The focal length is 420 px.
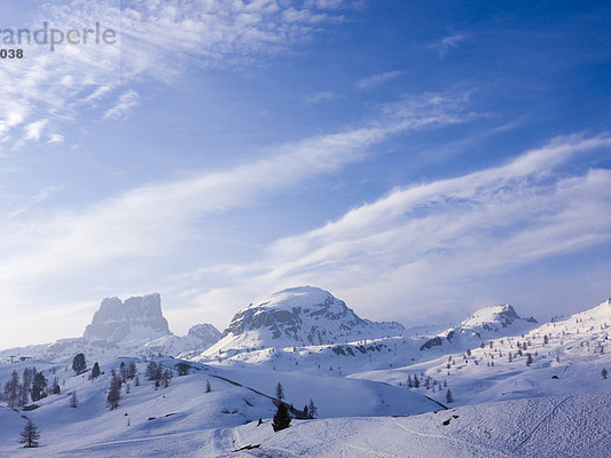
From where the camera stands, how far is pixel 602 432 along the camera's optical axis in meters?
30.3

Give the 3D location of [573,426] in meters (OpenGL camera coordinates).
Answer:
(19.96, -14.74, -32.11)

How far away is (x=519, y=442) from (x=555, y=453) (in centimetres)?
277

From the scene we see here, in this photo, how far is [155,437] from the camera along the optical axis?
200 ft

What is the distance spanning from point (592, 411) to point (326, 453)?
70.5 feet

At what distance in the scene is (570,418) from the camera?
3341 centimetres

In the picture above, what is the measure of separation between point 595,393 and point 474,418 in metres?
10.7

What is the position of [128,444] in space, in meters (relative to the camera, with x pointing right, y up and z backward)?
(-23.53, -28.70, -55.12)

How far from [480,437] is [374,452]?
8443mm

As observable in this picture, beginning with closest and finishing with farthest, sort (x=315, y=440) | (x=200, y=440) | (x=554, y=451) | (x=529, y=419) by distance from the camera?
(x=554, y=451) → (x=529, y=419) → (x=315, y=440) → (x=200, y=440)

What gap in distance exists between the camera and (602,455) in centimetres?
2765

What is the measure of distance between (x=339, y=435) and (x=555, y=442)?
19617mm

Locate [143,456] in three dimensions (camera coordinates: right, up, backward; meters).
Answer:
(-18.42, -25.84, -47.17)

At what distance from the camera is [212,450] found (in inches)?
1869

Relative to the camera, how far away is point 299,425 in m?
50.4

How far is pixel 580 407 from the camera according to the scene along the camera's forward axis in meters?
34.9

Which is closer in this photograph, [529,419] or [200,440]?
[529,419]

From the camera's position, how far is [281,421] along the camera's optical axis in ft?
168

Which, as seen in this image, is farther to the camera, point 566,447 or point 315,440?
point 315,440

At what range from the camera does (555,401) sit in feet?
122

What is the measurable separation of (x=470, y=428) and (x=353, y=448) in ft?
32.9

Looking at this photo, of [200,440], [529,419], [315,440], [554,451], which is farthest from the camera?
[200,440]

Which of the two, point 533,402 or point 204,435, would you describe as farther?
point 204,435
